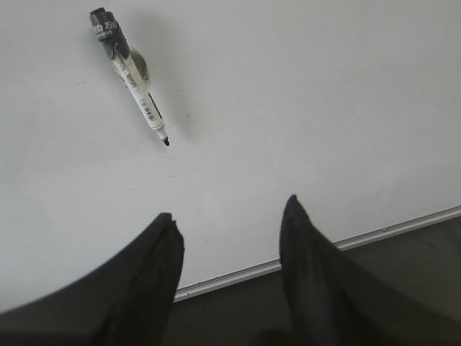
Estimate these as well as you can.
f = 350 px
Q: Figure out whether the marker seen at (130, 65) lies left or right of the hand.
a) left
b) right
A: a)
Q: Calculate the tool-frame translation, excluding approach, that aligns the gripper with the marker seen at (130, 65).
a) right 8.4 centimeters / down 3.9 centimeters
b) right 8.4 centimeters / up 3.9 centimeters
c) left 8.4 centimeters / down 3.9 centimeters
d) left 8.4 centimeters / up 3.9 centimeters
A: d)
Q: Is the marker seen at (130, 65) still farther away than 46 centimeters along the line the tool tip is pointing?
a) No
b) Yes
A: a)
